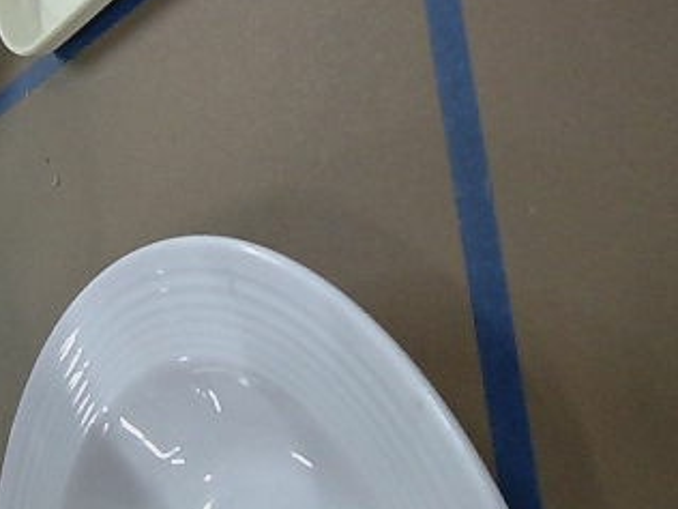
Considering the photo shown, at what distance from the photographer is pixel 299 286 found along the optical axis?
20.0 centimetres

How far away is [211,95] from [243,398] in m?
0.097

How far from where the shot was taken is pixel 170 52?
30.4 cm

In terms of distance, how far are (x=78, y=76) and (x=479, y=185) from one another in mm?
191

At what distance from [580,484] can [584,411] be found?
14mm

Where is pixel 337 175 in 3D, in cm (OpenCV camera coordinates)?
(0.0, -2.0, 24.6)

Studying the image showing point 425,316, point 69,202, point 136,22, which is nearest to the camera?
point 425,316

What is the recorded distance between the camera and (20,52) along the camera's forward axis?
1.149 ft

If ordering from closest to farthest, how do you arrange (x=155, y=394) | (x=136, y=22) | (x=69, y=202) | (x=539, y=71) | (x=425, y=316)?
(x=539, y=71) → (x=425, y=316) → (x=155, y=394) → (x=136, y=22) → (x=69, y=202)

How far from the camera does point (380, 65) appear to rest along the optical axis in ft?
0.775

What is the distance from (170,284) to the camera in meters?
0.238

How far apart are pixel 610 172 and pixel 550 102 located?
0.020 metres

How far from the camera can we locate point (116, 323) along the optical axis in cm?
25.9

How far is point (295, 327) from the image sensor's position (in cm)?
20.5

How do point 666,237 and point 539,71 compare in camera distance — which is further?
point 539,71

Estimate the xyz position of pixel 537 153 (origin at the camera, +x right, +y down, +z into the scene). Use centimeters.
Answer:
(4.0, -2.0, 20.3)

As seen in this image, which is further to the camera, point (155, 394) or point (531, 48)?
point (155, 394)

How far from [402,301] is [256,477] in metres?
0.060

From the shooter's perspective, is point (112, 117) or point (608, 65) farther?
point (112, 117)

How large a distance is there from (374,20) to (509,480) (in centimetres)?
11.0

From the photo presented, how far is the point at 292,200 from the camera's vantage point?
0.259m

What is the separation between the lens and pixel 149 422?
264mm

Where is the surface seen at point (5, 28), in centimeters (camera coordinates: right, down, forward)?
(-12.6, -8.5, 36.4)
